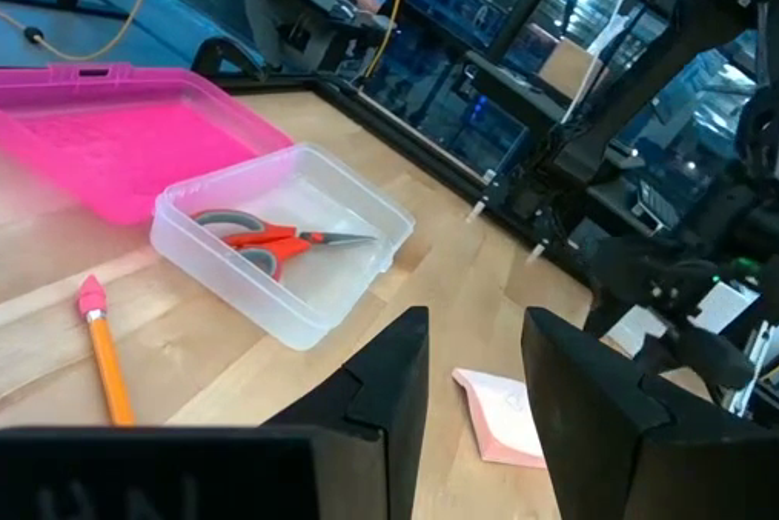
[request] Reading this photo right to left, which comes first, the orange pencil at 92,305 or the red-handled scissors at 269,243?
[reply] the red-handled scissors
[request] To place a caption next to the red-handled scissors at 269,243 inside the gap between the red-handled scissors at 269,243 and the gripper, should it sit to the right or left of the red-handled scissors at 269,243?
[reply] right
